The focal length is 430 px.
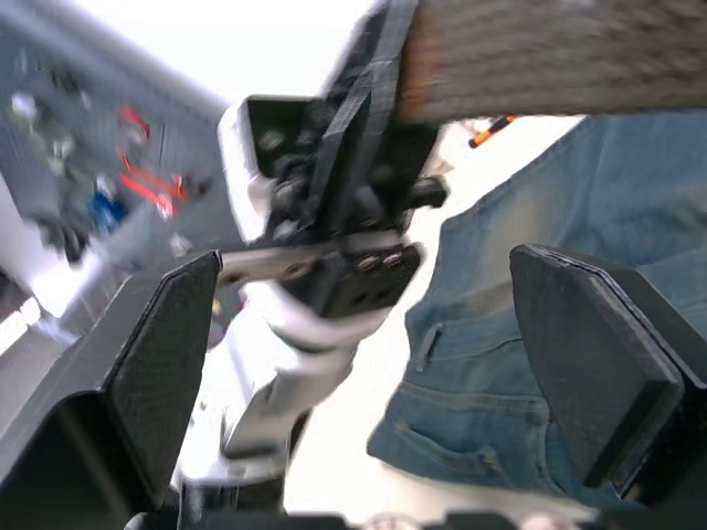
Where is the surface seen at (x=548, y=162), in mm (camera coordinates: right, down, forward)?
(203, -102, 448)

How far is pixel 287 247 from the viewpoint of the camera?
0.134 metres

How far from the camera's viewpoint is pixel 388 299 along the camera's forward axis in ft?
0.545

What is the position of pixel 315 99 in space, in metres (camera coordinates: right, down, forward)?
(-0.012, -0.052, 0.139)

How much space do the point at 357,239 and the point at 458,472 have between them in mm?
242

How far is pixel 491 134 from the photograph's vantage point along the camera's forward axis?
2.092 ft

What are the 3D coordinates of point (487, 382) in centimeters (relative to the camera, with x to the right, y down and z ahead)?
(10.1, 9.2, 32.3)

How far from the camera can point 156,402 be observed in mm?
68

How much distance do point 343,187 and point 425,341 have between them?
334 millimetres

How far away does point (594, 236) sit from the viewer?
0.336 m

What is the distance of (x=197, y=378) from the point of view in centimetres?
8.6

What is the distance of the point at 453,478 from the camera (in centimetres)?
31.0

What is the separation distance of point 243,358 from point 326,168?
104 mm

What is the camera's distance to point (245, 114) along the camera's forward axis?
0.488ft

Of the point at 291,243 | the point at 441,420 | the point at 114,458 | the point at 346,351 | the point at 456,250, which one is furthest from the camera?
the point at 456,250

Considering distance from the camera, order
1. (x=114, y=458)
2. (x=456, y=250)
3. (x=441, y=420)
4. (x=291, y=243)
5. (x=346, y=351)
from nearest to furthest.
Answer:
(x=114, y=458) → (x=291, y=243) → (x=346, y=351) → (x=441, y=420) → (x=456, y=250)

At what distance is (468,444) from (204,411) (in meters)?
0.198

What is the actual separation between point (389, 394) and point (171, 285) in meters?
0.401

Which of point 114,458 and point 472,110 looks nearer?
point 114,458

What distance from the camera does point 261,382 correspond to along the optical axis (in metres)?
0.184

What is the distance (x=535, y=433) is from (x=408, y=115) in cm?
23.4

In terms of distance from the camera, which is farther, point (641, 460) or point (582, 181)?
point (582, 181)

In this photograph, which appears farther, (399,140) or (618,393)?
(399,140)
